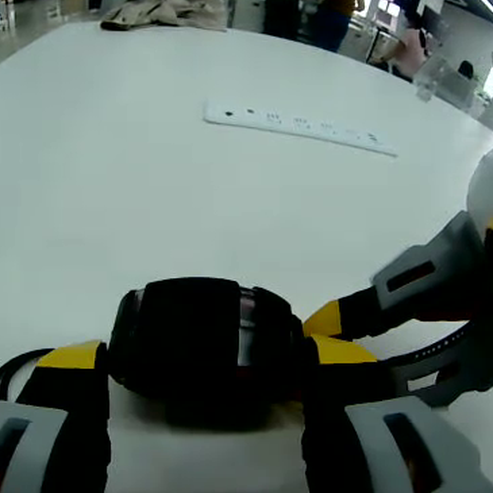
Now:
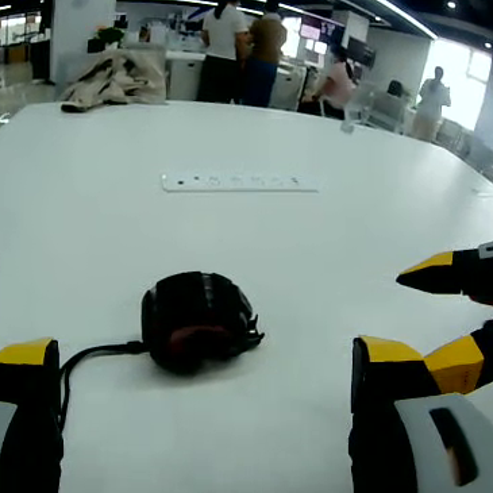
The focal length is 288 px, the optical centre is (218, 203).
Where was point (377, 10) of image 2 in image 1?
out of view
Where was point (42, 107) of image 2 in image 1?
[83, 25]
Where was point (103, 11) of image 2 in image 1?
out of view
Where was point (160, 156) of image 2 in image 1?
[206, 80]
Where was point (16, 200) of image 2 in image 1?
[17, 120]
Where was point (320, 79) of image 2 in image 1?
[390, 42]
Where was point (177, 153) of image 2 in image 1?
[229, 80]
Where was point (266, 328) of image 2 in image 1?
hidden
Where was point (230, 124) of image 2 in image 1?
[295, 62]
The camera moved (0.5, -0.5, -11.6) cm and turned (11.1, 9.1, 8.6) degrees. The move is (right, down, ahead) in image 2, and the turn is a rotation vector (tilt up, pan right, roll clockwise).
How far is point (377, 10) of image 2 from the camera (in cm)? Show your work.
In image 1: out of view, so can't triangulate
Depth by eye ≈ 432.4 cm
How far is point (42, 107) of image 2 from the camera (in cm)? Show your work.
In image 1: (83, 25)
Lens distortion: too large to triangulate
Depth by eye ≈ 78.1 cm
